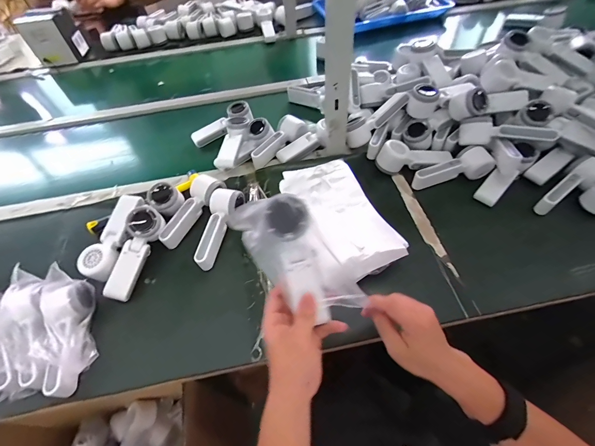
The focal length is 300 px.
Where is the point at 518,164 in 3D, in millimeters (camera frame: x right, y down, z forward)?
(442, -116, 592)

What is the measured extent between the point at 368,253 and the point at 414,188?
0.731 feet

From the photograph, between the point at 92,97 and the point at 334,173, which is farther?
the point at 92,97

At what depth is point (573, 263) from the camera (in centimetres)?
52.7

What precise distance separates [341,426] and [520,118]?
0.679 m

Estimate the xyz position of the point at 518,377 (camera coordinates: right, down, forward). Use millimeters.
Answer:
(489, 343, 655)

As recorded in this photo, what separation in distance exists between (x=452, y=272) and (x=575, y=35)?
68.5 centimetres

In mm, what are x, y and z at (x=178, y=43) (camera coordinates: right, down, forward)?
(-453, -685, 1125)

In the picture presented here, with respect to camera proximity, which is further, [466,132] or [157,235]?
[466,132]

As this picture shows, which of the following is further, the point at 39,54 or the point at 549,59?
the point at 39,54

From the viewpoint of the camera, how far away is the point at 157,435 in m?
0.699

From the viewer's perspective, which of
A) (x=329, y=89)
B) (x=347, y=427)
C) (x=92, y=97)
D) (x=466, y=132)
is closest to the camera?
(x=347, y=427)

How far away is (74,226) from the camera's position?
627 millimetres

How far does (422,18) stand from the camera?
43.13 inches

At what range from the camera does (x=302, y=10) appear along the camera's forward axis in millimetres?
1011

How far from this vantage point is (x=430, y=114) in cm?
64.9

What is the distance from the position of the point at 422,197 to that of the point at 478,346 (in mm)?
386

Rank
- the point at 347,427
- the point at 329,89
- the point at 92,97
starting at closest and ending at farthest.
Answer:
the point at 347,427 < the point at 329,89 < the point at 92,97

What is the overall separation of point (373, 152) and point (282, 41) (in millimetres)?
751

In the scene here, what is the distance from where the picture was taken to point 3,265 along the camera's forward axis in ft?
1.920

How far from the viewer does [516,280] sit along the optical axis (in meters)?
0.534

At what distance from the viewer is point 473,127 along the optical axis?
0.621 metres

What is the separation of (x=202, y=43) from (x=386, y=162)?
0.905 meters
